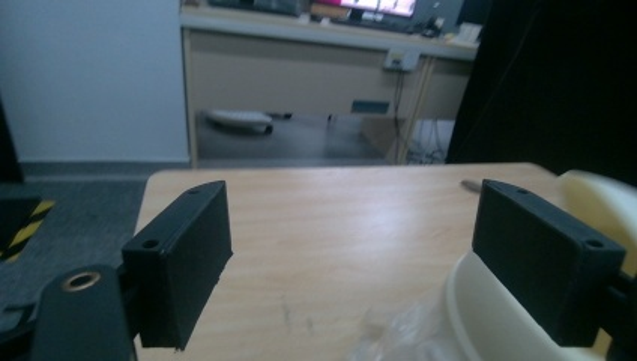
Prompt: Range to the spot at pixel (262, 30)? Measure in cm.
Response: The depth is 135.9 cm.

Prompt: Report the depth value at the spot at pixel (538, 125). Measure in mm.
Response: Roughly 1471 mm from the viewpoint.

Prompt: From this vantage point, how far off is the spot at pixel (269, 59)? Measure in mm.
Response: 1438 mm or so.

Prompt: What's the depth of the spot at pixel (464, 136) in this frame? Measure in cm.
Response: It's about 159.5 cm away.

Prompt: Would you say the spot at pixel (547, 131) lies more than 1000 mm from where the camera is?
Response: Yes

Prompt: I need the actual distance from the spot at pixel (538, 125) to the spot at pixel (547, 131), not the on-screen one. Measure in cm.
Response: The distance is about 4.9 cm.

